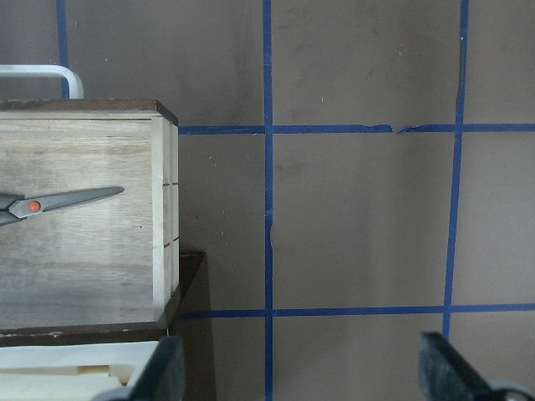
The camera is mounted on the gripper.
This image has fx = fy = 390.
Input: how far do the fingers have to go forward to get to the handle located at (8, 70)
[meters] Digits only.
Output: 0.179
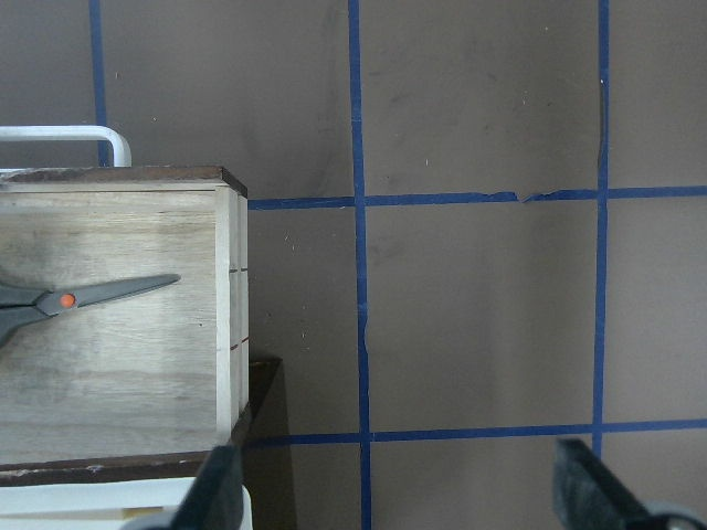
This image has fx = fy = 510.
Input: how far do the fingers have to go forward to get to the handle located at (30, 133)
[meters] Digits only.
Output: 0.199
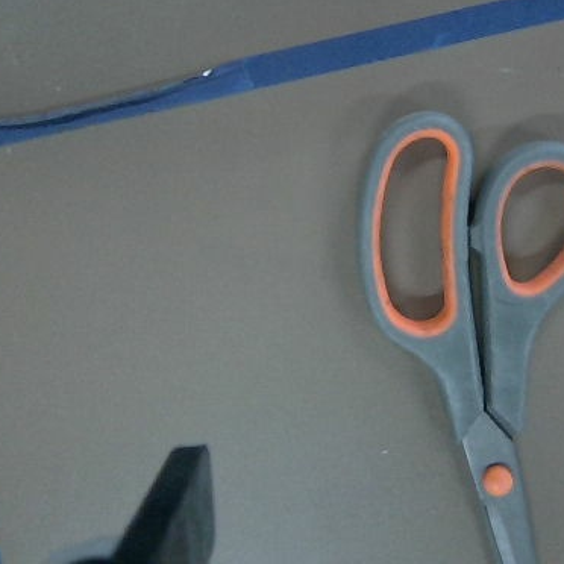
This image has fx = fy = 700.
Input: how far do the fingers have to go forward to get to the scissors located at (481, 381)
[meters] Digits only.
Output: 0.063
